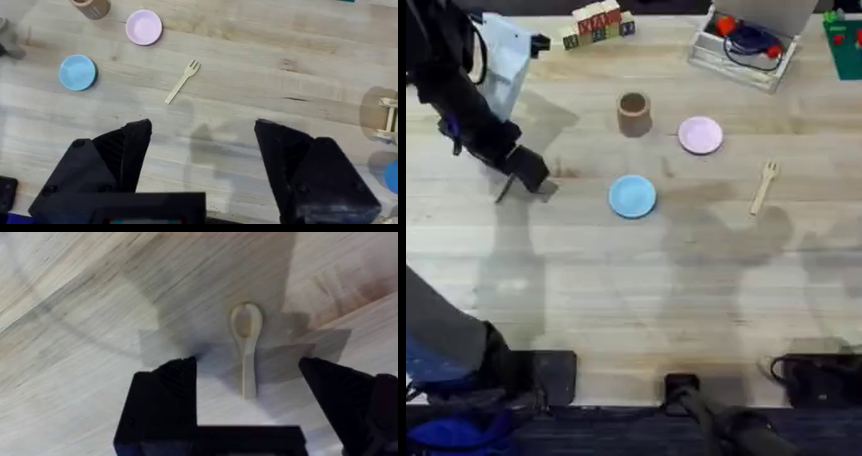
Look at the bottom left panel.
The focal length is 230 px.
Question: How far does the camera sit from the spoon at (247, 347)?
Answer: approximately 20 cm

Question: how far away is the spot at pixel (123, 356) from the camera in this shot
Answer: approximately 20 cm

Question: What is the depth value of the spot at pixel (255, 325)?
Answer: approximately 19 cm

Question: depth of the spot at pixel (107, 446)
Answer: approximately 28 cm

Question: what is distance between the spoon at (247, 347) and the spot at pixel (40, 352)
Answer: approximately 18 cm

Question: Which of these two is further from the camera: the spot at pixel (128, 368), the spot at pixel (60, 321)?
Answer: the spot at pixel (128, 368)

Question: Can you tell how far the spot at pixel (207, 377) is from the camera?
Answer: approximately 22 cm

